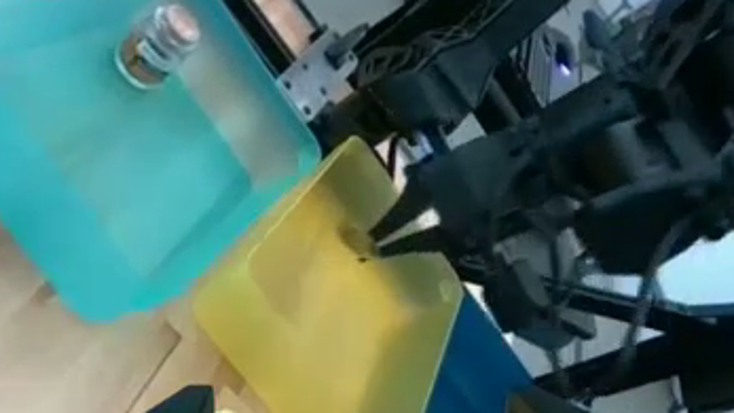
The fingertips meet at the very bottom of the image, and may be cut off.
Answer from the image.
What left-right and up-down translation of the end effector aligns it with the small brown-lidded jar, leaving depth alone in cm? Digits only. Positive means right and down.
(-11.5, -5.6)
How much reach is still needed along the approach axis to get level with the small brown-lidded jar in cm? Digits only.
42.2
